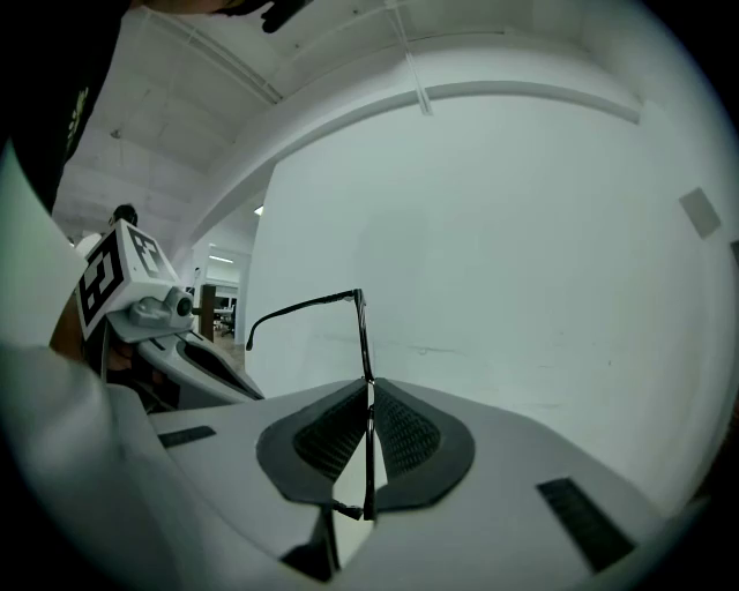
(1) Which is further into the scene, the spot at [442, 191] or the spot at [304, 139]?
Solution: It would be the spot at [304, 139].
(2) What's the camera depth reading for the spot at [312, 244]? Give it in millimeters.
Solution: Estimated at 715 mm.
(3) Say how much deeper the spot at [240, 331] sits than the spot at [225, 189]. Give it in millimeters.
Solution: 2105 mm.
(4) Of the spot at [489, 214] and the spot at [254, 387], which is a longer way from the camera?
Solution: It's the spot at [489, 214].
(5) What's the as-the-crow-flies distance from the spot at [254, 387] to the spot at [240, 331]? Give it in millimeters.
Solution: ~4555 mm
